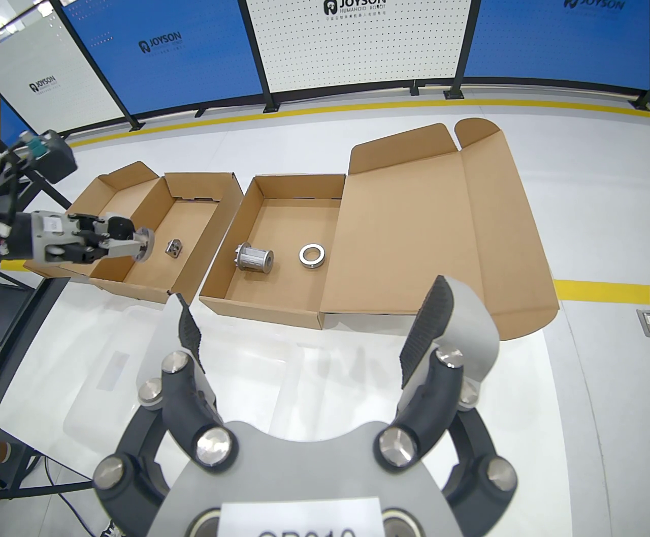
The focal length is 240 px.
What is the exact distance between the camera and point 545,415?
0.292 meters

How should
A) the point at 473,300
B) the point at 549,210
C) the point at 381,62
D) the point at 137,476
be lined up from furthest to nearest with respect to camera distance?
the point at 381,62 → the point at 549,210 → the point at 473,300 → the point at 137,476

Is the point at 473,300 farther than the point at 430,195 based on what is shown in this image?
No

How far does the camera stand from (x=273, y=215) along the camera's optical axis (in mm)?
547

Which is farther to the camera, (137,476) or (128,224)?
(128,224)

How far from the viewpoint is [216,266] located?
1.446 feet

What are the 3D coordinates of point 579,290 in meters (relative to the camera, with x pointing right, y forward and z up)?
(0.849, 0.728, -0.074)

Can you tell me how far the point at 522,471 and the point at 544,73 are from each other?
1.991 m

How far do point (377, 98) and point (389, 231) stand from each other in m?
1.417

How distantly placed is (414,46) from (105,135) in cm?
232.2

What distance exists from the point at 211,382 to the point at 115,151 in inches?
81.86

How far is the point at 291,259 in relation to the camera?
47.7 cm

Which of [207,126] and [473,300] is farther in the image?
[207,126]

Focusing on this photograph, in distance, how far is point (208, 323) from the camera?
0.445 m

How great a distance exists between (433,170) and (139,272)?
0.615 m

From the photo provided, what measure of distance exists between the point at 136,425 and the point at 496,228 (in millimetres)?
367

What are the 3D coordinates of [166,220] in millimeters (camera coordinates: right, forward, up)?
(-367, 605, 113)

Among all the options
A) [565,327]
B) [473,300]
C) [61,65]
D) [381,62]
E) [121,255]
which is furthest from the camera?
[61,65]

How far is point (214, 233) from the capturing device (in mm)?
511

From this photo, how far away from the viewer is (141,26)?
124.2 cm

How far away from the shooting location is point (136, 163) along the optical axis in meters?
0.591

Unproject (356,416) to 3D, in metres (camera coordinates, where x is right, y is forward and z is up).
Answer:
(0.055, 0.337, -0.204)

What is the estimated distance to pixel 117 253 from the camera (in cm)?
33.3
